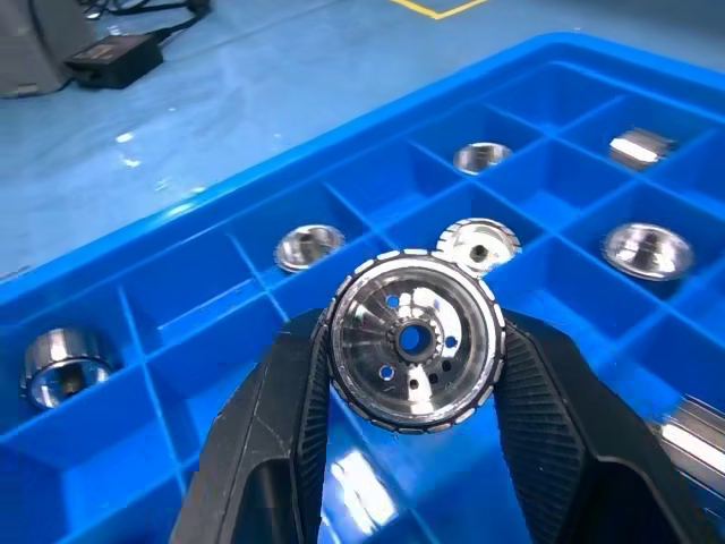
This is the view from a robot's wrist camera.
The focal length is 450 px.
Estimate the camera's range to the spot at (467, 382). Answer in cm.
8.5 centimetres or so.
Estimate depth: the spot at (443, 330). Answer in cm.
It's about 8.9 centimetres away.
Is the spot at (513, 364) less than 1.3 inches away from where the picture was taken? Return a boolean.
false
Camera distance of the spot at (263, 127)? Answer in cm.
It's about 38.1 centimetres away.
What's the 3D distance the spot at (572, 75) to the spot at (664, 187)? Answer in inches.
I'd say 3.5 inches.
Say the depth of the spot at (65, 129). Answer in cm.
I'd say 43.1 centimetres.
